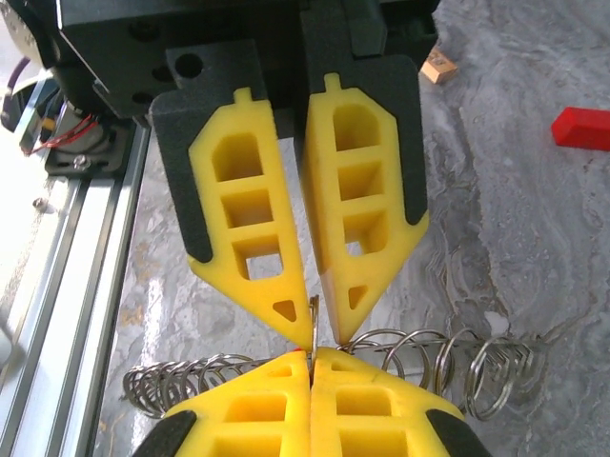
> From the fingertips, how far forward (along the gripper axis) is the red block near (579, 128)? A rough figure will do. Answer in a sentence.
Looking down the gripper's axis, the fingertips are behind the red block near (579, 128) by 12 inches.
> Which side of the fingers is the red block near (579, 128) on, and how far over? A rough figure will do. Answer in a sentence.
The lateral shift required before the jaws line up with the red block near (579, 128) is 11 inches right.
